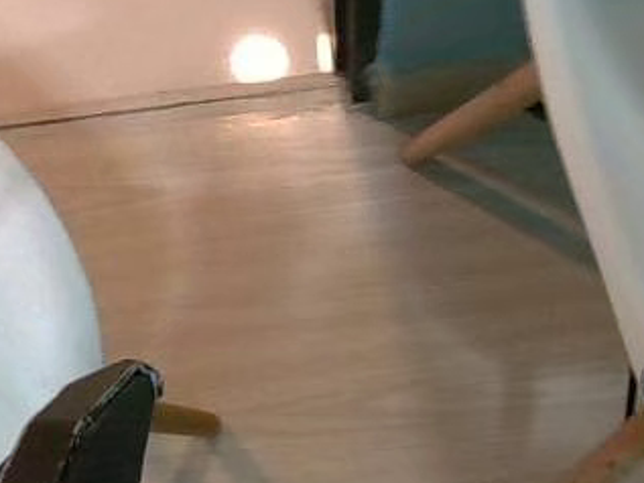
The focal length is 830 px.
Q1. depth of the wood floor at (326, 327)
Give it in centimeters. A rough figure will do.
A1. Roughly 80cm.

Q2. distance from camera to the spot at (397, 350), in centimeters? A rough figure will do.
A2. Close to 79cm.

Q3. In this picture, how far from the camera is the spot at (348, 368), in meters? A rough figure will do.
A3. The depth is 0.78m.

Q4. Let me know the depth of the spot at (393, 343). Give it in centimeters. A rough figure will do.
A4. Close to 79cm.

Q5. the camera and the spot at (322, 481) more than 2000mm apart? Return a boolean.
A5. false

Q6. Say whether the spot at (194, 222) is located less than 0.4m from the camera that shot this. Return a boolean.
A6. false

